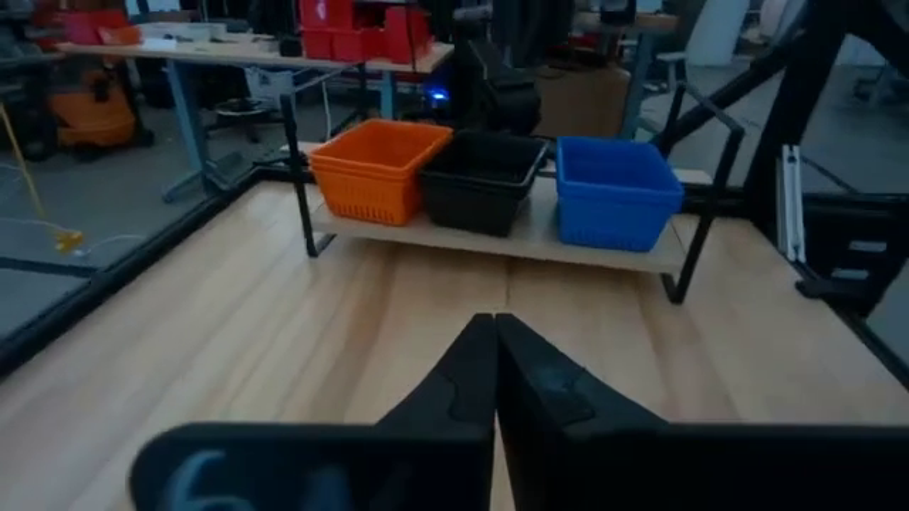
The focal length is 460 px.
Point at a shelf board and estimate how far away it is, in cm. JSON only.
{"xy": [531, 243], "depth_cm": 48.0}
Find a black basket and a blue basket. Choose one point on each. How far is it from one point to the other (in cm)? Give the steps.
Black basket: at (456, 186), depth ≈ 45.5 cm
Blue basket: at (629, 205), depth ≈ 43.3 cm
Difference across the image ≈ 16.5 cm
Depth difference = 45.5 − 43.3 = 2.2 cm
Total distance = √(difference across the image² + depth difference²) = √(16.5² + 2.2²) = 16.6 cm
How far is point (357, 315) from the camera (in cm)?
44.0
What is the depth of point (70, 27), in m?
2.164
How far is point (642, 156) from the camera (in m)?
0.533
